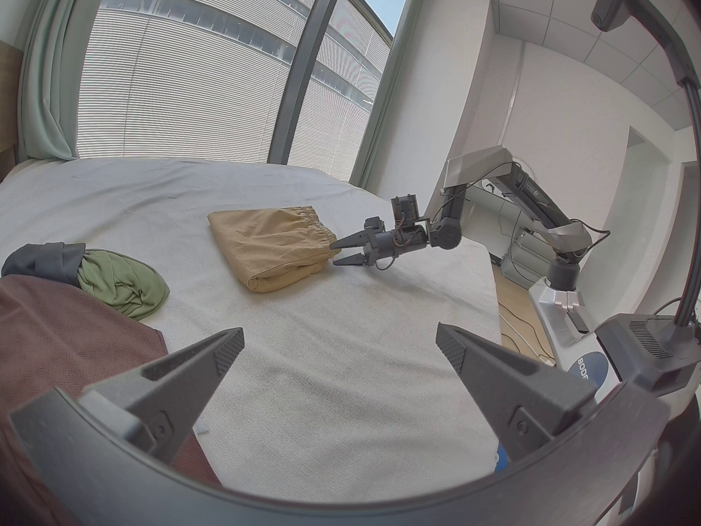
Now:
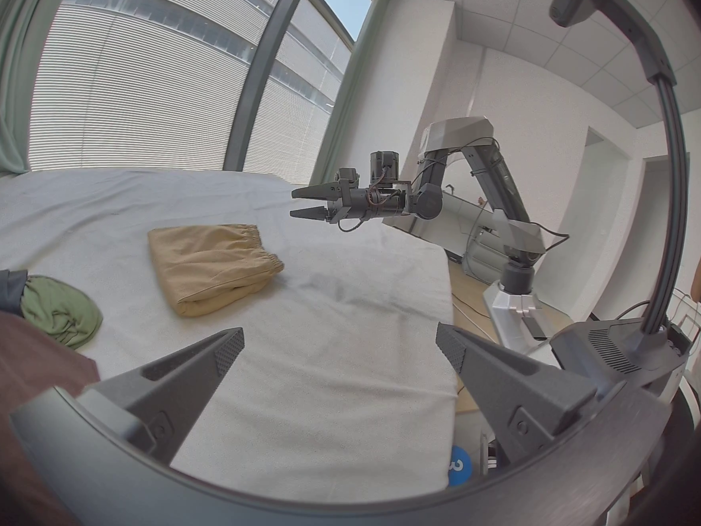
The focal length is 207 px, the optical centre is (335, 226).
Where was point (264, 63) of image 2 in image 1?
[306, 62]
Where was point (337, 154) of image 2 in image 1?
[378, 149]
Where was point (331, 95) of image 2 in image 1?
[368, 91]
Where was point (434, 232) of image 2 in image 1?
[474, 234]
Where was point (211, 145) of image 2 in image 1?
[253, 141]
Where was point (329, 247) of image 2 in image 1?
hidden
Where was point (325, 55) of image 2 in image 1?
[360, 51]
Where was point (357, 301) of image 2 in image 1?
[411, 288]
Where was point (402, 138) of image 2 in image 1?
[444, 135]
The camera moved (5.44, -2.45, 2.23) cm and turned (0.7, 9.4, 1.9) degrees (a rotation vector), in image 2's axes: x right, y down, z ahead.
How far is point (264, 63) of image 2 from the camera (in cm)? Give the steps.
Match in image 1: (306, 62)
Lens distortion: too large to triangulate
Estimated depth ≈ 116.4 cm
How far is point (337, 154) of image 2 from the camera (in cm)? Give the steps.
Match in image 1: (378, 149)
Lens distortion: small
Corrected for the turn = (378, 149) rotated by (-0.7, -9.4, -1.9) degrees = (341, 153)
Disparity in x = 341 − 337 = 4 px, too small to triangulate
Estimated depth ≈ 218.8 cm
